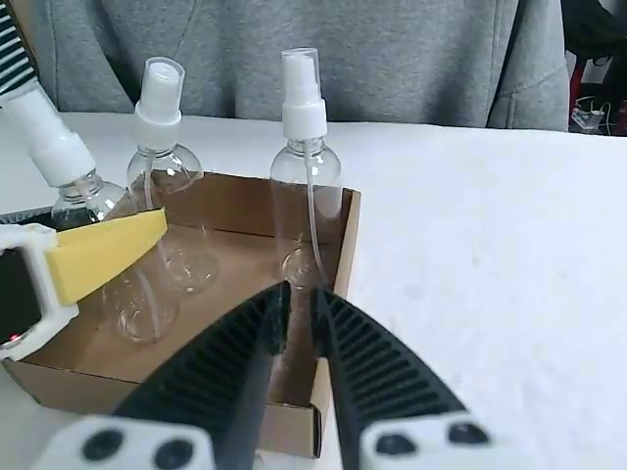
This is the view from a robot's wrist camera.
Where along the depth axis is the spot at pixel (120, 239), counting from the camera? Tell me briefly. From where the picture was taken, the spot at pixel (120, 239) is about 19.3cm away.
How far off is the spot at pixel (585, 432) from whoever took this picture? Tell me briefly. The camera is separated from the spot at pixel (585, 432) by 23.0cm.
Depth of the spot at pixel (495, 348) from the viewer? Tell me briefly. From where the picture was taken, the spot at pixel (495, 348) is about 26.5cm away.
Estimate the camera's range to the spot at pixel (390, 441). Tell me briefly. Relative to the camera, the spot at pixel (390, 441) sits at a depth of 7.6cm.
